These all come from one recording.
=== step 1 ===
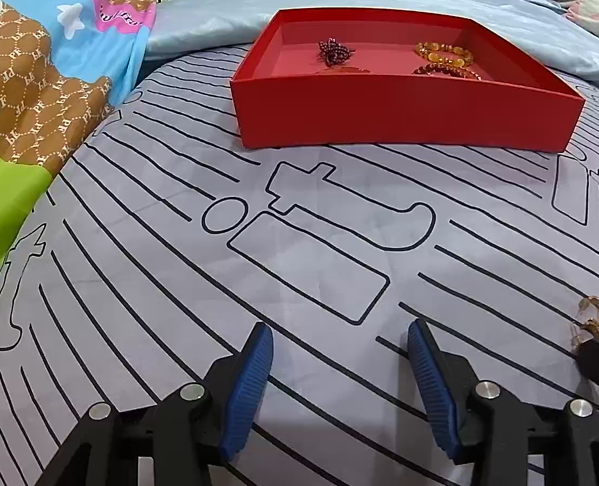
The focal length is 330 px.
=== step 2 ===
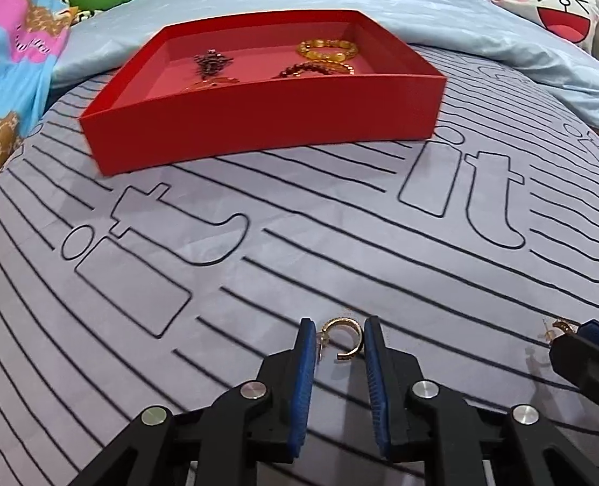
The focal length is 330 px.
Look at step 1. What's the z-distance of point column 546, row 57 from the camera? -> Looks like 31.2 centimetres.
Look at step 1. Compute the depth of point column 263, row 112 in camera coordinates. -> Approximately 18.7 centimetres.
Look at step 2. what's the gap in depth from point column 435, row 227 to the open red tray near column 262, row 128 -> Depth difference is 3.0 centimetres.
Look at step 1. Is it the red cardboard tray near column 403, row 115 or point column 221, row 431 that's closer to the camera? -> Point column 221, row 431 is closer to the camera.
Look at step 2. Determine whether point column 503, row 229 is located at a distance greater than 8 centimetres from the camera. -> Yep
